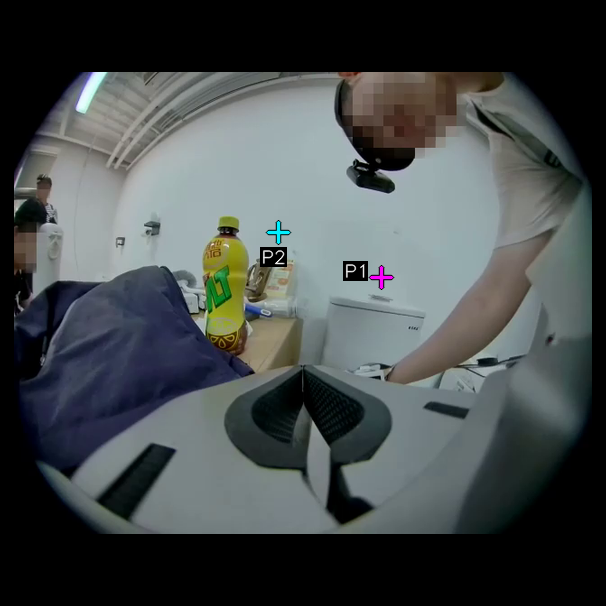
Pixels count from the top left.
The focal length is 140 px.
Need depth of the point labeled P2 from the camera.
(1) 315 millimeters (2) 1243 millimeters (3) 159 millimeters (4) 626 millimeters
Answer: (4)
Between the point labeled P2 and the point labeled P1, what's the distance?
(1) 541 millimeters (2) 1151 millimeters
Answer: (1)
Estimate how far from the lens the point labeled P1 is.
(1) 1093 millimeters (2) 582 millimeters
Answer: (2)
